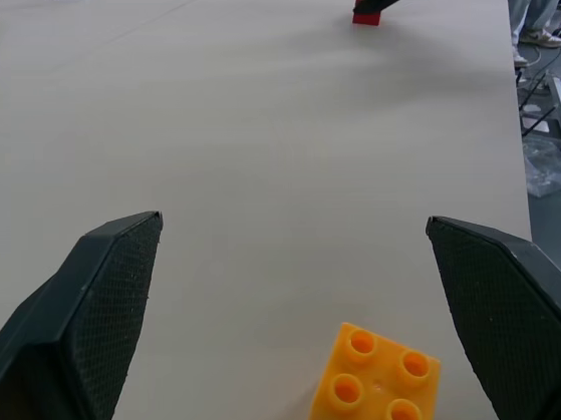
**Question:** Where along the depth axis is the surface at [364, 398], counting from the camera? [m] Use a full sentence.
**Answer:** The distance between the lens and the surface at [364, 398] is 0.125 meters.

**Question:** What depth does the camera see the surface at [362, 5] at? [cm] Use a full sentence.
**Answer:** The surface at [362, 5] has a depth from the camera of 43.3 centimeters.

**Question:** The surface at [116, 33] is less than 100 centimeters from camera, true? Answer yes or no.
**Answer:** yes

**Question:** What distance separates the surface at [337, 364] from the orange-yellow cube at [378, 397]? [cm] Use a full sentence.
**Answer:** The Euclidean distance from the surface at [337, 364] to the orange-yellow cube at [378, 397] measures 1.6 centimeters.

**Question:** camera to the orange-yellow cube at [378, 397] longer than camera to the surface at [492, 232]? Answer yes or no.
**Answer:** yes

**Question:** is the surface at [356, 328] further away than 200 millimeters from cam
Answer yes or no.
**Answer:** no

